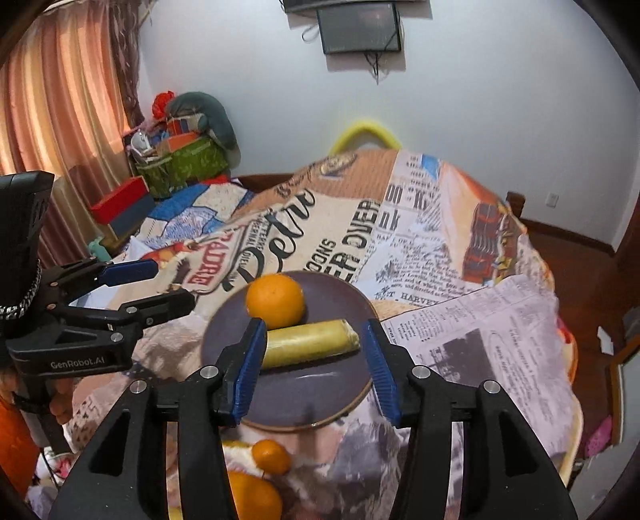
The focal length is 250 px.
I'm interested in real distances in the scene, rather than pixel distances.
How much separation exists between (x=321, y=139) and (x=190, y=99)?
3.019 ft

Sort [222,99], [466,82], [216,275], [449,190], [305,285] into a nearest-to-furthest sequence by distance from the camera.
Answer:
[305,285] < [216,275] < [449,190] < [466,82] < [222,99]

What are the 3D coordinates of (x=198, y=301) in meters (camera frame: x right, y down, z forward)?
(-0.156, 0.049, 0.310)

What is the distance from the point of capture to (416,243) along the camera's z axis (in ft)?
1.239

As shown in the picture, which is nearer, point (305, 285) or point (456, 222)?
point (305, 285)

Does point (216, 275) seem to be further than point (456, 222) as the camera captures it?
No

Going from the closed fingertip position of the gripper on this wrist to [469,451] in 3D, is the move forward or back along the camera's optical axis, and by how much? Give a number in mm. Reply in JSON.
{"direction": "back", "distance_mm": 80}

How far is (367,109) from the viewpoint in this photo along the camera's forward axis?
3.709 feet

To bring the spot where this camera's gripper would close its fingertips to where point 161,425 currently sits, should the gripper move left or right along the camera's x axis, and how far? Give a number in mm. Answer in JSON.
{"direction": "left", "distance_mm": 52}

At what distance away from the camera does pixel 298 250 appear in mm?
391

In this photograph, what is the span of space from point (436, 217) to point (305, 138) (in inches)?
47.43

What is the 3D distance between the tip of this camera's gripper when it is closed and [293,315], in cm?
13.6

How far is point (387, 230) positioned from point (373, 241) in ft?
0.126

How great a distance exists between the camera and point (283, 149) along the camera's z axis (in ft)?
4.825

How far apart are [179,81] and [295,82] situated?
956mm

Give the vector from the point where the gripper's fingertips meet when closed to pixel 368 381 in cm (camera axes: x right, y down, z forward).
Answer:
(4.9, 6.8, 7.3)

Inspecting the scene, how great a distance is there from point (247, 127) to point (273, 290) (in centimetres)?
154.8

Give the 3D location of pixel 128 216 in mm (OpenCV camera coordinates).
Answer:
(-826, -221, 873)

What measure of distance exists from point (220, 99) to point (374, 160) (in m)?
1.406

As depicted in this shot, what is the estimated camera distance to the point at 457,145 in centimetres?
107.1

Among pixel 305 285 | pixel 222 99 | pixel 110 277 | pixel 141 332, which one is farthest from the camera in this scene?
pixel 222 99

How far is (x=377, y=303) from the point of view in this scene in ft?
0.939

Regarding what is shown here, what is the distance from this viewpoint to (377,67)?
93.8 centimetres

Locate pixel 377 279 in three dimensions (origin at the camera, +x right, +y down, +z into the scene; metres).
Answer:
(0.088, 0.019, 0.329)

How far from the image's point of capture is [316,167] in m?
0.619

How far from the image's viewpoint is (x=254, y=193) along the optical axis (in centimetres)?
97.1

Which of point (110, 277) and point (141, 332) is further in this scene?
point (110, 277)
